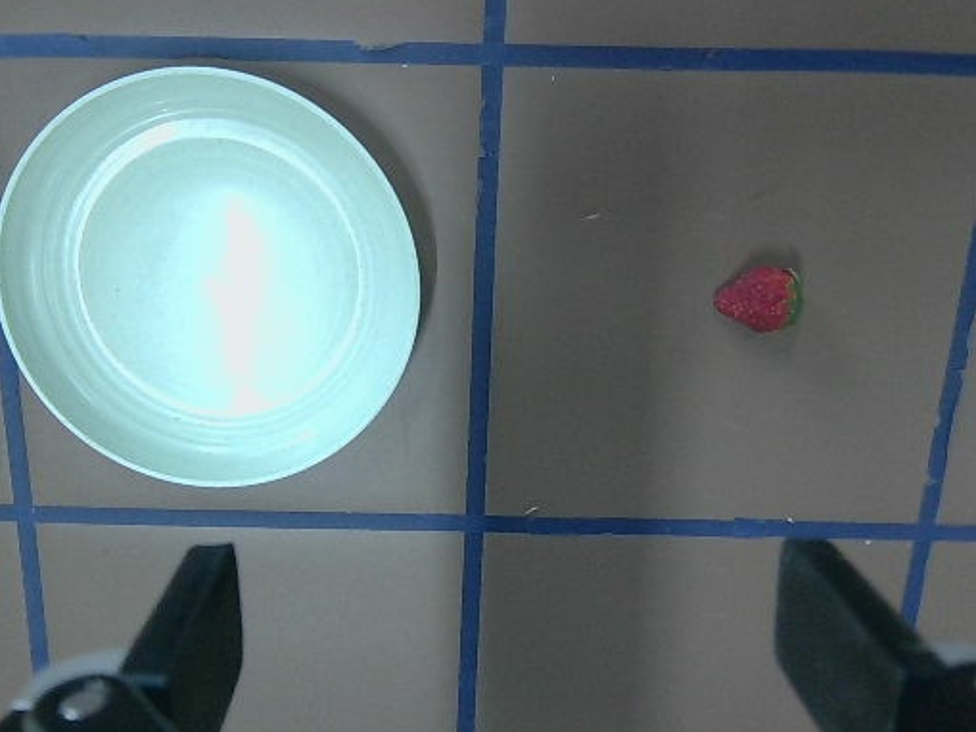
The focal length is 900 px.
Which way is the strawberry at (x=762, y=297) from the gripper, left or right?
right
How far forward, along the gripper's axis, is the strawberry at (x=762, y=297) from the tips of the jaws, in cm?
around 26.4 cm
